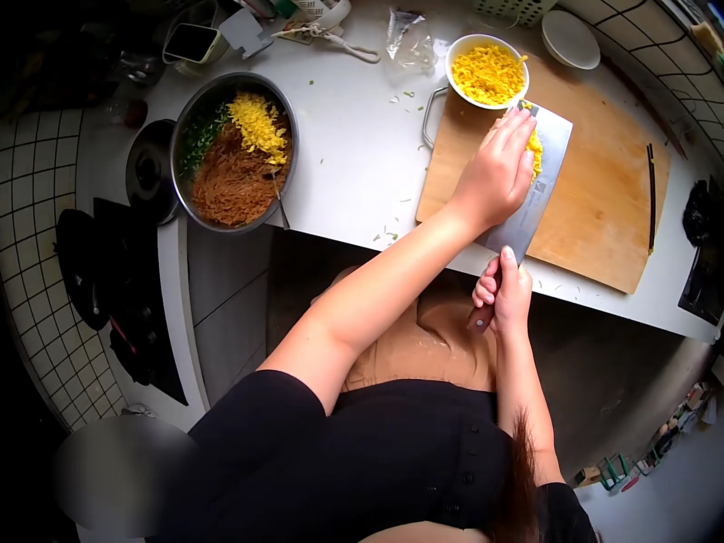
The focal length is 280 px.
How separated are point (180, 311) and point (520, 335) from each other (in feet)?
2.488

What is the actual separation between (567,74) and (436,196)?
0.362 metres

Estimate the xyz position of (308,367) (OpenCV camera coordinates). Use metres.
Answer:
(-0.049, 0.087, 0.242)

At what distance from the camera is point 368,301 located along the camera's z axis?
0.304 metres

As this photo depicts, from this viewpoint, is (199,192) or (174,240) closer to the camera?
(199,192)

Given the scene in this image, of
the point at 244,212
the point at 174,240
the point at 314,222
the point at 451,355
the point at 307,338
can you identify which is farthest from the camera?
the point at 174,240

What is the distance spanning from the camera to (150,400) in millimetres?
807

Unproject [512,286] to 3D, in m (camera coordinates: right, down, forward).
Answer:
(0.193, 0.020, 0.320)

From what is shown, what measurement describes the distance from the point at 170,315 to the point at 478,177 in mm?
794

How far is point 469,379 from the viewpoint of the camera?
0.365 metres

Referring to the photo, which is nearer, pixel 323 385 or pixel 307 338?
pixel 323 385

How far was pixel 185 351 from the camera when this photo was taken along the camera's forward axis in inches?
26.55

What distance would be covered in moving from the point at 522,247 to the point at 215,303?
0.827m

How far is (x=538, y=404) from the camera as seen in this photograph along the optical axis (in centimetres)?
30.1

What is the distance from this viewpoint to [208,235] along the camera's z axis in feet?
2.250

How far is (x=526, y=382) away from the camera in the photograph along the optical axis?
30.9cm

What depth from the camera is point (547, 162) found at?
0.267 m

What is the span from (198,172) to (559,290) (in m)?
0.766

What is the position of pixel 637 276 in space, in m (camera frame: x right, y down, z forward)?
(0.610, 0.012, 0.389)

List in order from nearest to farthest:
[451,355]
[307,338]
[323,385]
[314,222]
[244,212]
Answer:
[323,385], [307,338], [451,355], [244,212], [314,222]

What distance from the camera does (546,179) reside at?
10.84 inches

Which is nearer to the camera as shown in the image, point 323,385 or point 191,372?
point 323,385

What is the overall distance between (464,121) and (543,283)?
1.129 ft
